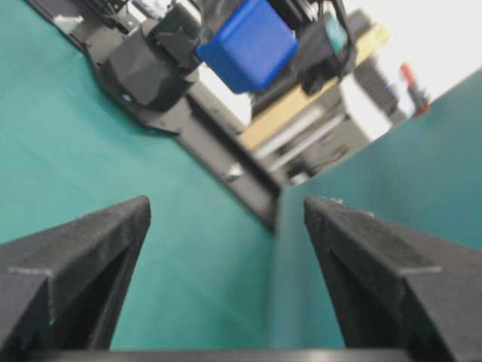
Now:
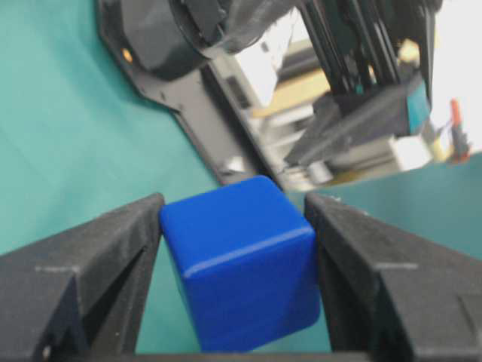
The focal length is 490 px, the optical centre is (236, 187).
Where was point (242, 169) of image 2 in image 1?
[241, 173]
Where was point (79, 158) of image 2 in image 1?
[111, 179]
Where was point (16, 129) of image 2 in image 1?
[61, 161]
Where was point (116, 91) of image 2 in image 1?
[124, 127]
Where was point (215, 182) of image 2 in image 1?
[222, 187]
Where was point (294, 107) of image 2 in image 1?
[274, 135]
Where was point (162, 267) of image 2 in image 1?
[199, 256]
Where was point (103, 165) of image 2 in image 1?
[130, 182]
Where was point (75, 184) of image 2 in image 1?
[114, 198]
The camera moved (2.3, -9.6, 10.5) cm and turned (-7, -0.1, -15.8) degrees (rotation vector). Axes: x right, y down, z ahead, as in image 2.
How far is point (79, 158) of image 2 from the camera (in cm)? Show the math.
In image 1: (111, 179)
Lens distortion: small
Without the rotation = (111, 179) rotated by (7, 0.1, 15.8) degrees = (125, 85)
Parallax in y = 85 - 158 = -73 px
Pixels from centre = 85 - 187 = -102 px
Depth = (focal length * move down - pixels from centre * move ahead) / parallax = (490 * (-9.6) - (-102) * 10.5) / (-73) = (-4704 - (-1071)) / (-73) = -3633 / (-73) = 49.8 cm
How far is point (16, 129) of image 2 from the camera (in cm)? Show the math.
In image 1: (61, 161)
Lens distortion: small
Without the rotation = (61, 161) rotated by (7, 0.1, 15.8) degrees = (81, 53)
Parallax in y = 53 - 129 = -76 px
Pixels from centre = 53 - 187 = -134 px
Depth = (focal length * move down - pixels from centre * move ahead) / parallax = (490 * (-9.6) - (-134) * 10.5) / (-76) = (-4704 - (-1407)) / (-76) = -3297 / (-76) = 43.4 cm
